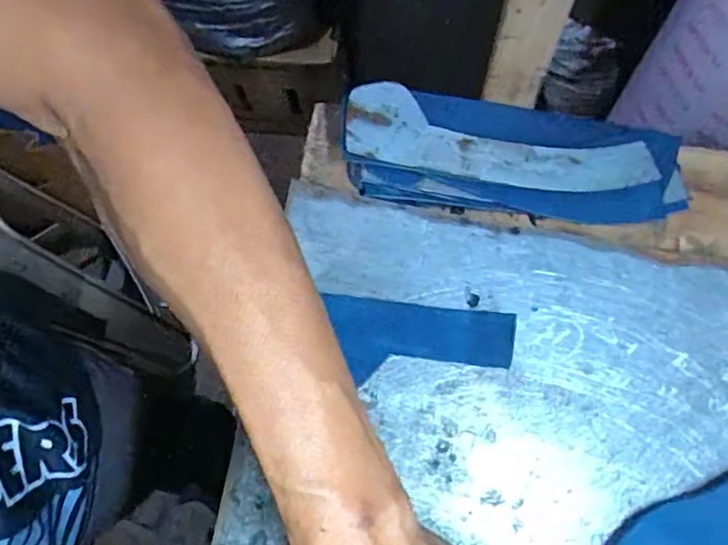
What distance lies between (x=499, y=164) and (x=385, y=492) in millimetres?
238

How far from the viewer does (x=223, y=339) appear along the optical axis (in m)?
0.23

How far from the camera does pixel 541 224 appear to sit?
16.38 inches

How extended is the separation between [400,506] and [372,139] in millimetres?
239

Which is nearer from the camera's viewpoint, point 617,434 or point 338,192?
point 617,434

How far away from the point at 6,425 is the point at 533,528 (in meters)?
0.36

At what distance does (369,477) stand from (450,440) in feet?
0.42

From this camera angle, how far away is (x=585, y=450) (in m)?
0.37

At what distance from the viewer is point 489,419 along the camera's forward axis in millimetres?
374

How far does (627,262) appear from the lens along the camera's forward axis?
40.4cm

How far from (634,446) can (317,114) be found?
0.31 meters

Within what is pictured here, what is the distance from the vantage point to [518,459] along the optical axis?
0.37m

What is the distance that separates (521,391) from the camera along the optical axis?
380 mm

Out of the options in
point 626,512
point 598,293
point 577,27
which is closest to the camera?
point 626,512

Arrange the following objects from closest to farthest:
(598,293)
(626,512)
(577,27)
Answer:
(626,512) < (598,293) < (577,27)

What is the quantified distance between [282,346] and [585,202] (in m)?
0.26

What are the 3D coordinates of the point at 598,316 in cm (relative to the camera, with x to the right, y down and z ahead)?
(15.5, 2.9, 39.4)

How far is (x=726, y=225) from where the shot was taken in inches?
16.63

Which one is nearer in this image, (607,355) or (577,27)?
(607,355)

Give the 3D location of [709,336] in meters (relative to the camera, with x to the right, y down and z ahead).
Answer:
(0.225, 0.041, 0.389)

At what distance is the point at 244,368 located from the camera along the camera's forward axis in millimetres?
235

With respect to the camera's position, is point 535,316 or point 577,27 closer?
point 535,316

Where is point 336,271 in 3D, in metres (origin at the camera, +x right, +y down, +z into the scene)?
(-0.019, -0.001, 0.401)
